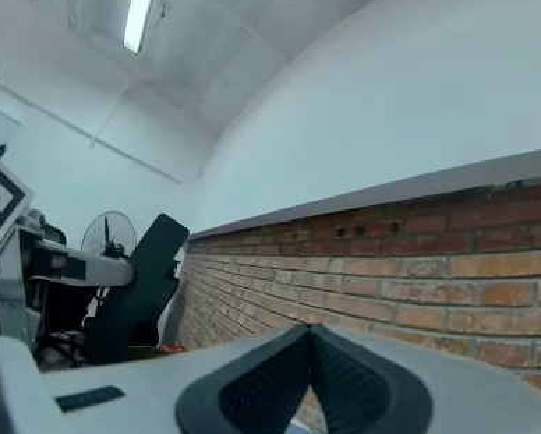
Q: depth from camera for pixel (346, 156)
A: 23.0in, roughly.
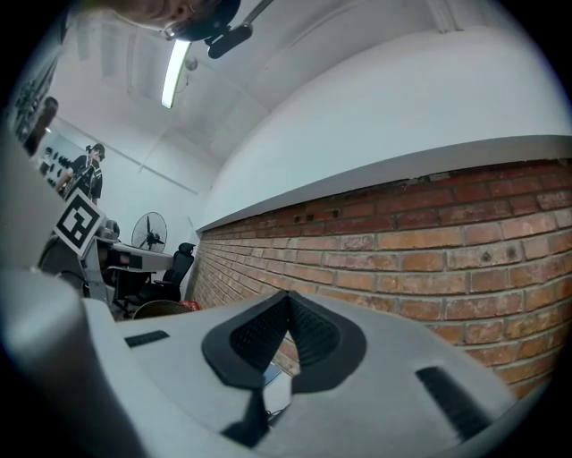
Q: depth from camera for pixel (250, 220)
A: 38.5in, roughly.
